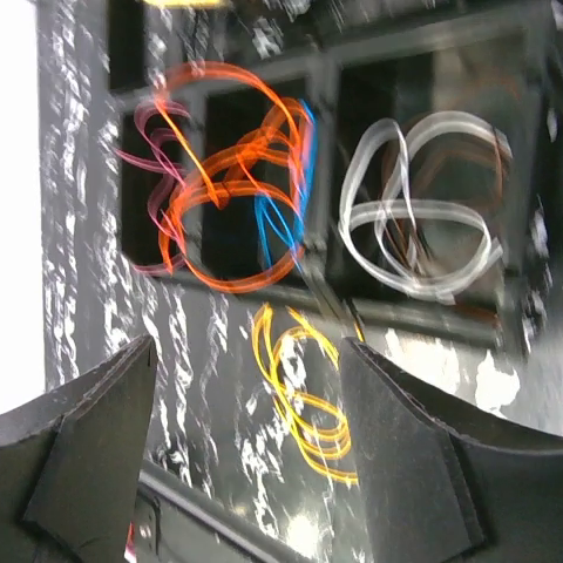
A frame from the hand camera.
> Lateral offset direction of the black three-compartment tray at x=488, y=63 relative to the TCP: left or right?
right
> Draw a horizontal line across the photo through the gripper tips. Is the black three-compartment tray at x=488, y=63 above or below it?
above
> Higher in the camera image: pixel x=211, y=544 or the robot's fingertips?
the robot's fingertips
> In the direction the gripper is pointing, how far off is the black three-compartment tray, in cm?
20.8 cm
